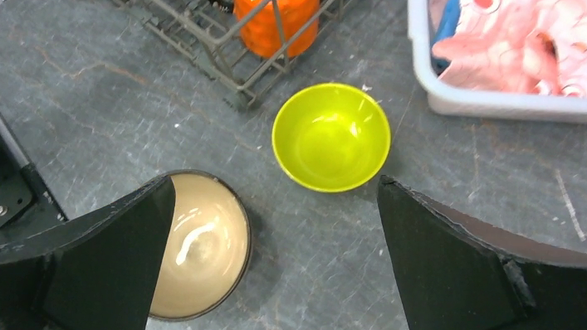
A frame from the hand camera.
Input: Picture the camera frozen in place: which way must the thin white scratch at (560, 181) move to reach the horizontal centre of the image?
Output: left
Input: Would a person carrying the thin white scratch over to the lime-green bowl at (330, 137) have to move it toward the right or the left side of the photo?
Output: left
